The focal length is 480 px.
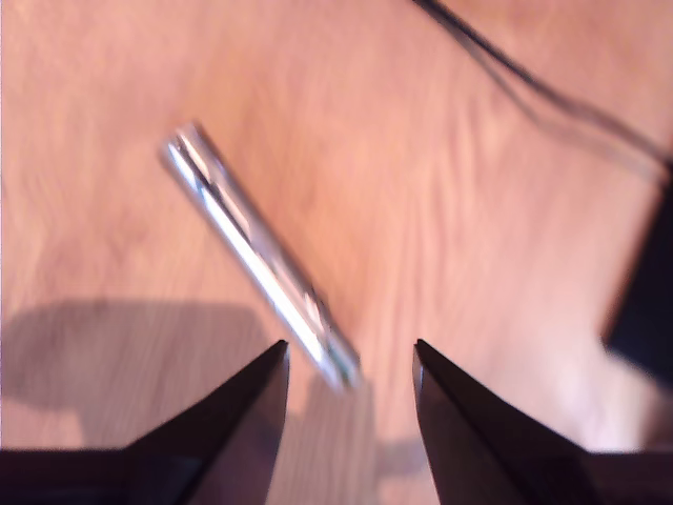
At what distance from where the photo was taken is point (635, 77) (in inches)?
10.54

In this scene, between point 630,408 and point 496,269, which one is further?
point 630,408

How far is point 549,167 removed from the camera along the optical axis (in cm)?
24.8

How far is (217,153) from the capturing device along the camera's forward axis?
16.9 cm

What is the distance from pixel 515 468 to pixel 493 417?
0.68 inches

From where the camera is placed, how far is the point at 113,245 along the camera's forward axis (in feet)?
0.521

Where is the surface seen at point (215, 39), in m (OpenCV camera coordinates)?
(-0.043, -0.073, 0.163)

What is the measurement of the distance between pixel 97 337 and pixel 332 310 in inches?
3.46

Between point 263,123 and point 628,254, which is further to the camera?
point 628,254

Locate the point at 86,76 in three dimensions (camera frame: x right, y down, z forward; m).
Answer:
(-0.079, -0.054, 0.148)

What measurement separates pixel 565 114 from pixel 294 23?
0.150 meters

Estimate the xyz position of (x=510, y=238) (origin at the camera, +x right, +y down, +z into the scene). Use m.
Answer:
(0.085, -0.007, 0.243)

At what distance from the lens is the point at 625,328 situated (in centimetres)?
28.7

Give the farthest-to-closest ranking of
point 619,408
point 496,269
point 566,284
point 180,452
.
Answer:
point 619,408 > point 566,284 > point 496,269 > point 180,452

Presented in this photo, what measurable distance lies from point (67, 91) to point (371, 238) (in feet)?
0.396

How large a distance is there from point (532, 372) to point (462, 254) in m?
0.089

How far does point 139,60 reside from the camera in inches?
6.05

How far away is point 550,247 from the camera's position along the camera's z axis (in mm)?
258

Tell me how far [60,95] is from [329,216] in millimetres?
99

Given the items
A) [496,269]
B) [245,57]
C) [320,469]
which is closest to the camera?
[245,57]

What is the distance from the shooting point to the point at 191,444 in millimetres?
79

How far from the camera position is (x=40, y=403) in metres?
0.156

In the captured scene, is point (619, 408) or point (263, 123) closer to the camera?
point (263, 123)
